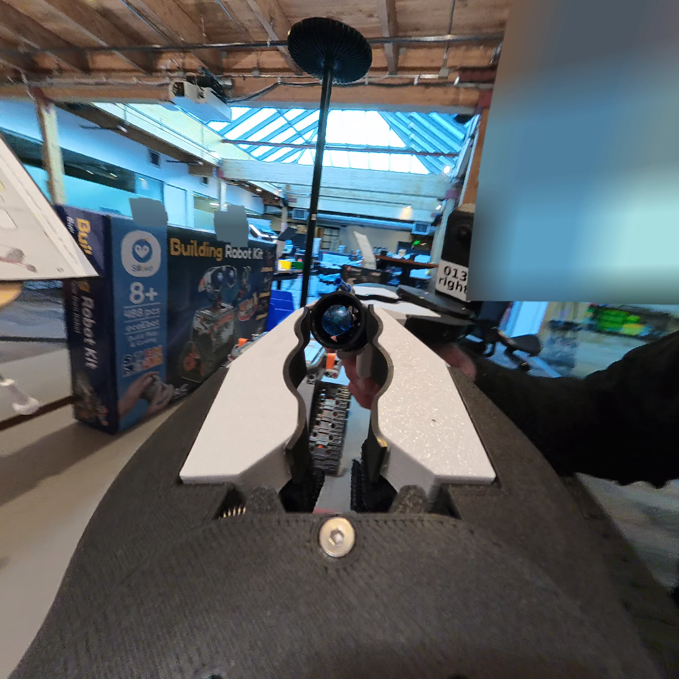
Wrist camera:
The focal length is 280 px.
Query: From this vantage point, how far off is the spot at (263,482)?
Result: Roughly 6.6 centimeters
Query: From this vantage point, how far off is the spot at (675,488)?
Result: Roughly 156.2 centimeters
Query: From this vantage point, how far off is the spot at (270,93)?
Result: Roughly 398.7 centimeters
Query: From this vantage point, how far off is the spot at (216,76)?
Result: Roughly 387.4 centimeters
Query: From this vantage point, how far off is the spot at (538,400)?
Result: Roughly 32.6 centimeters
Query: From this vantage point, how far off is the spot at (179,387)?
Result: Roughly 37.7 centimeters
